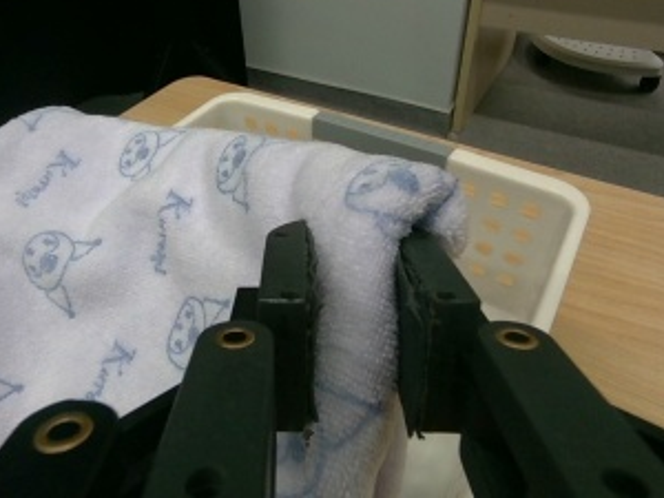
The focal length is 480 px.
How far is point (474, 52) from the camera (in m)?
1.252
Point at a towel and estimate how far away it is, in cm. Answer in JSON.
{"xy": [40, 273], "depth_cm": 14.4}
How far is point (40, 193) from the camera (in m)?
0.162
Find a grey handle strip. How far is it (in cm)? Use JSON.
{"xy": [366, 138], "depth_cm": 25.4}
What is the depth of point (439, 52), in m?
1.258
